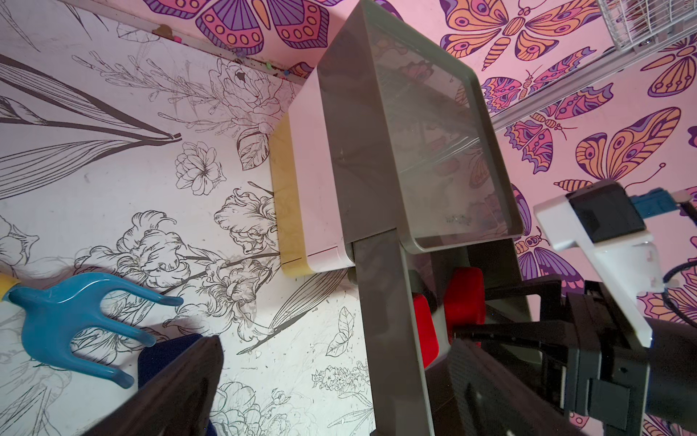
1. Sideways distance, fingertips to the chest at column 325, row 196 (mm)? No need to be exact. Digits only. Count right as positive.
-12
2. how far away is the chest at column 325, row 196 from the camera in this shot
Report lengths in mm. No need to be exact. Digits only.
241
